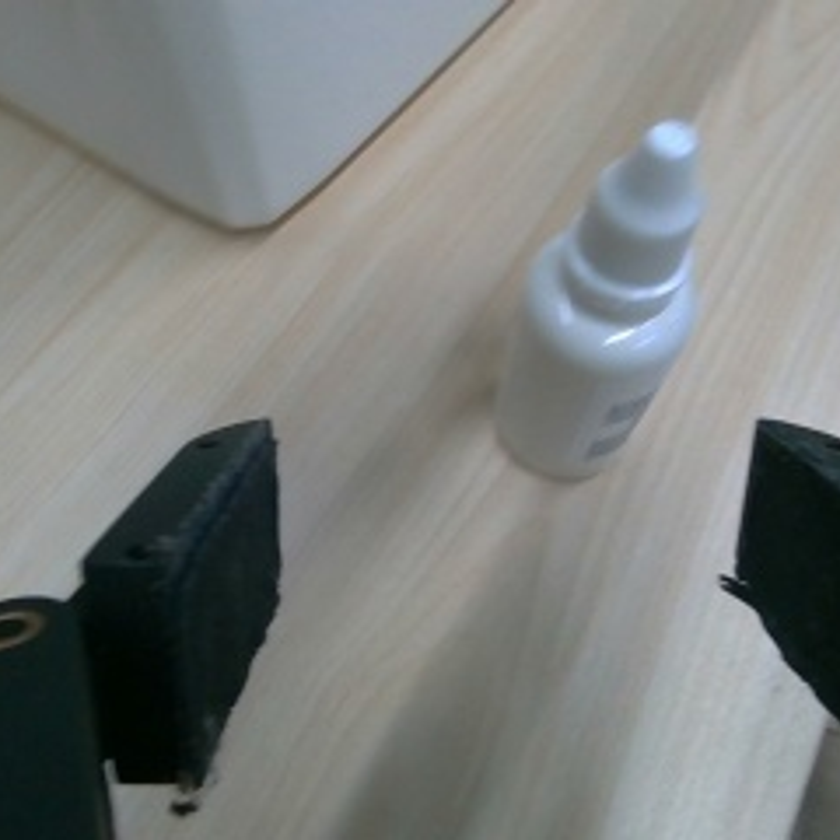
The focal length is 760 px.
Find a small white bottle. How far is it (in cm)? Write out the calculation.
Location: (600, 334)
Edges: (537, 260), (687, 335)
Size in pixels = sqrt((687 - 537)^2 + (335 - 260)^2) = 168 px
True size: about 2.8 cm
Depth = focal length * true size / size in pixels = 760 * 2.8 / 168 = 12.7 cm
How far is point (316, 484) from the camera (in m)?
0.167
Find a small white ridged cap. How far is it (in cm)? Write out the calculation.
Location: (638, 218)
Edges: (610, 283), (688, 126)
Size in pixels = sqrt((688 - 610)^2 + (283 - 126)^2) = 175 px
True size: about 2.5 cm
Depth = focal length * true size / size in pixels = 760 * 2.5 / 175 = 10.9 cm
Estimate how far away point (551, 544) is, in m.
0.163
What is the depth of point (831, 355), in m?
0.187
